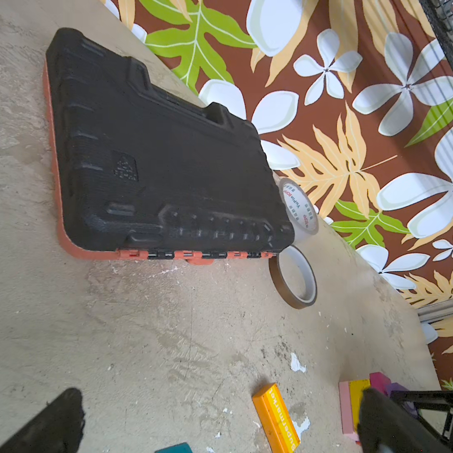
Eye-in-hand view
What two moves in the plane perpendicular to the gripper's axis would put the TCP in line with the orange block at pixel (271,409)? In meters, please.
Aligning the claw with the orange block at pixel (271,409) in gripper coordinates takes 0.051 m to the right and 0.169 m down.
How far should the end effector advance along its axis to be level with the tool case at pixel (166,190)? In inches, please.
Projected onto the approach axis, the distance from the fingertips to the tool case at pixel (166,190) comes to 6.8 in.
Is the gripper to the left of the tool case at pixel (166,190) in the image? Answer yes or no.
No.
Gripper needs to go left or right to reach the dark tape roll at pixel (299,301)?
Relative to the gripper, the dark tape roll at pixel (299,301) is on the right.
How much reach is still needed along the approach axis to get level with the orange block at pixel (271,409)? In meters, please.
Moving straight along its axis, the tool tip reaches the level of the orange block at pixel (271,409) after 0.118 m.
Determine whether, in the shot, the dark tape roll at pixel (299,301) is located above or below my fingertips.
In the shot, the dark tape roll at pixel (299,301) is above the fingertips.
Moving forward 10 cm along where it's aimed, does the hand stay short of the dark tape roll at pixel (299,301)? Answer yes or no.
Yes.
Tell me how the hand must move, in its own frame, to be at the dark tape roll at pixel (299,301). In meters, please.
In the end effector's own frame, reaching the dark tape roll at pixel (299,301) takes a move of 0.110 m to the right, 0.148 m down and 0.251 m forward.
